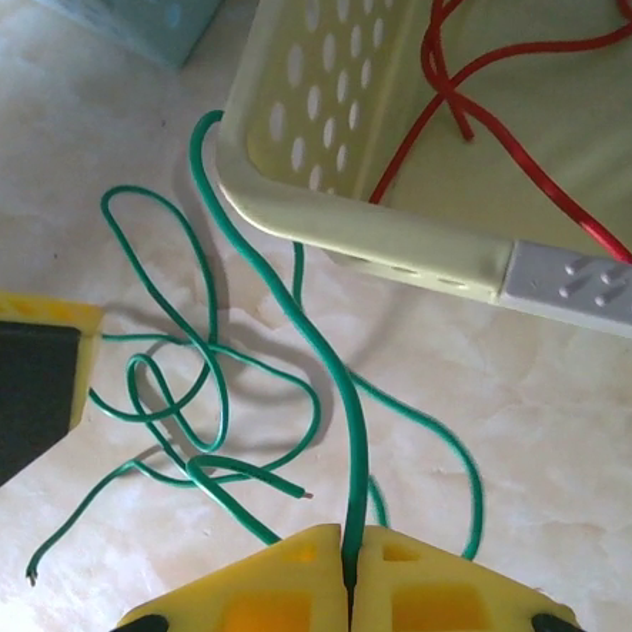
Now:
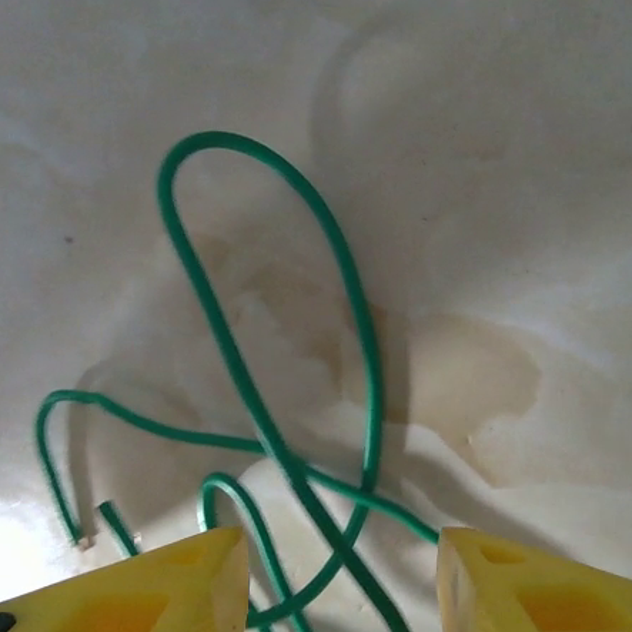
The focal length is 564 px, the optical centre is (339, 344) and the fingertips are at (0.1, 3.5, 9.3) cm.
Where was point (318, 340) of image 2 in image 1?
[184, 278]
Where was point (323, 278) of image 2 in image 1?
[184, 248]
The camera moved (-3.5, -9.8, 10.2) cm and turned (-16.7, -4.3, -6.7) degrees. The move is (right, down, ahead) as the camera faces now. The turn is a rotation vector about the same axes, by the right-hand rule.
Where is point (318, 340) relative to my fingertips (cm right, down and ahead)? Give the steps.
In image 1: (184, 278)
Lens distortion: small
Corrected for the turn = (184, 278) rotated by (16.7, 4.3, 6.7) degrees = (237, 86)
Parallax in y = 86 - 340 = -254 px
Pixels from centre = 86 - 344 = -258 px
Depth = (focal length * move down - pixels from centre * move ahead) / parallax = (564 * (-9.8) - (-258) * 10.2) / (-254) = (-5527.2 - (-2631.6)) / (-254) = -2895.6 / (-254) = 11.4 cm
Right of the camera = (x - centre x) * depth / focal length = (318 - 339) * 11.4 / 564 = -0.4 cm
Down from the camera = (y - centre y) * depth / focal length = (340 - 344) * 11.4 / 564 = -0.1 cm
From the fingertips = (right, down, depth) - fingertips = (-0.4, -0.1, 11.4) - (0.1, 3.5, 9.3) = (-0.5, -3.6, 2.1) cm
Between the fingers? no
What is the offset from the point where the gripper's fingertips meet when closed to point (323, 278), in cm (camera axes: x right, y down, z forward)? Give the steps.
In image 1: (184, 248)
Lens distortion: small
Corrected for the turn = (184, 248) rotated by (16.7, 4.3, 6.7) degrees = (239, 51)
Parallax in y = 51 - 278 = -227 px
Pixels from centre = 51 - 344 = -293 px
Depth = (focal length * move down - pixels from centre * move ahead) / parallax = (564 * (-9.8) - (-293) * 10.2) / (-227) = (-5527.2 - (-2988.6)) / (-227) = -2538.6 / (-227) = 11.2 cm
Right of the camera = (x - centre x) * depth / focal length = (323 - 339) * 11.2 / 564 = -0.3 cm
Down from the camera = (y - centre y) * depth / focal length = (278 - 344) * 11.2 / 564 = -1.3 cm
From the fingertips = (right, down, depth) - fingertips = (-0.3, -1.3, 11.2) - (0.1, 3.5, 9.3) = (-0.4, -4.8, 1.9) cm
Between the fingers? no
